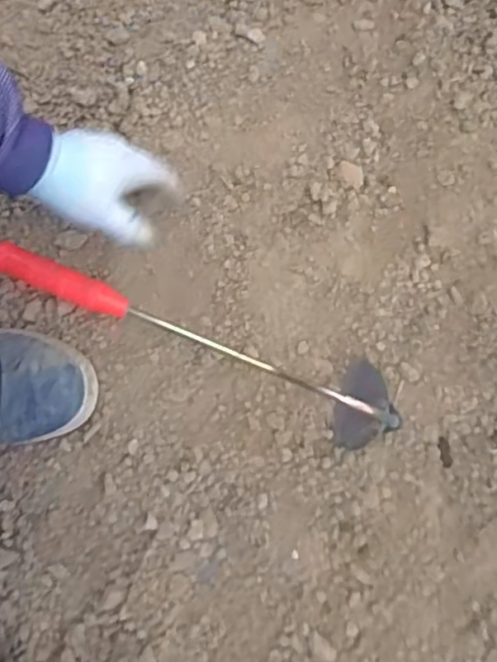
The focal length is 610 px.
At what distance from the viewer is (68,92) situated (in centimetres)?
55.4

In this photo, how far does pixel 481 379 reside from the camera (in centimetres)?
55.1

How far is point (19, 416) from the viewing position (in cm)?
50.9

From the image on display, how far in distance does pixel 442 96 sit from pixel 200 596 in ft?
1.573

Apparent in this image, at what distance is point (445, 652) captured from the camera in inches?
21.79

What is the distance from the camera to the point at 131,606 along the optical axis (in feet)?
1.749

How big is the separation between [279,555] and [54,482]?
0.620 ft

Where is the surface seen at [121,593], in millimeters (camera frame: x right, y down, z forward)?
(-99, 186, 535)

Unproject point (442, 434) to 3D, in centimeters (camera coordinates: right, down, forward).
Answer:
(15.7, 7.4, 55.1)

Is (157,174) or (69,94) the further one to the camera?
(69,94)

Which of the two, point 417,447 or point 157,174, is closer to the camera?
point 157,174

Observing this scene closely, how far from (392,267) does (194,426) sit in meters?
0.220

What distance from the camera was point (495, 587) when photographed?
0.557 m

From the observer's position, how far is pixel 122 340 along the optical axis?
541 millimetres

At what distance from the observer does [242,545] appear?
21.46 inches

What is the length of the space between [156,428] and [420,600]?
0.242 m

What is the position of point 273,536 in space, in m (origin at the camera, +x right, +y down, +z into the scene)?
(0.017, 0.148, 0.544)

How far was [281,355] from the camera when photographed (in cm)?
55.0

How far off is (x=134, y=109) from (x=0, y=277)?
0.198 meters

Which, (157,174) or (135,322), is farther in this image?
(135,322)

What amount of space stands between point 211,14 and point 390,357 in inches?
14.95
